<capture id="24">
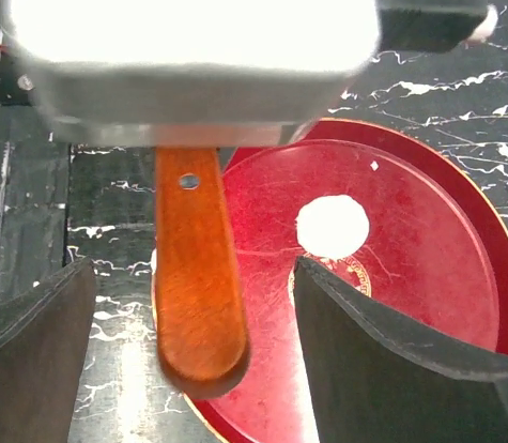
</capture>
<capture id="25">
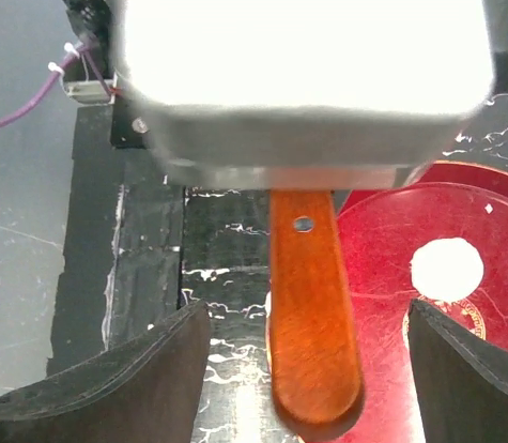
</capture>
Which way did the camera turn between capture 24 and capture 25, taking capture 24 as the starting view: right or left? left
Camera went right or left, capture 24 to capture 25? left
